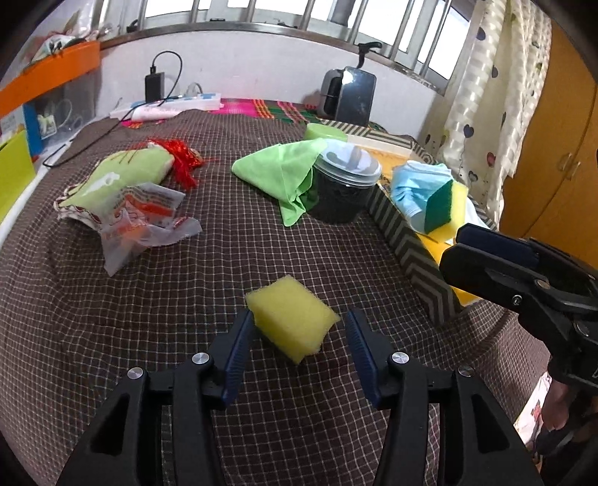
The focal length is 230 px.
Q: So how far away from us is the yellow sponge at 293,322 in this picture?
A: 11.4 centimetres
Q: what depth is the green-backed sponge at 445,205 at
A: 19.9 centimetres
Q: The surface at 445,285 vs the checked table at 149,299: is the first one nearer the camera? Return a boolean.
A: false
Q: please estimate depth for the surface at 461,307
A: 13.5 centimetres
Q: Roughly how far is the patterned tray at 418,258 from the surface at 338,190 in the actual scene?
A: 8.9 centimetres
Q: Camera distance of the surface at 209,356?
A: 7.4 centimetres
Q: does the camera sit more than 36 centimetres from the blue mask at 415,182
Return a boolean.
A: false
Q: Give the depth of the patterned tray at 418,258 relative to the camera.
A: 17.6 centimetres
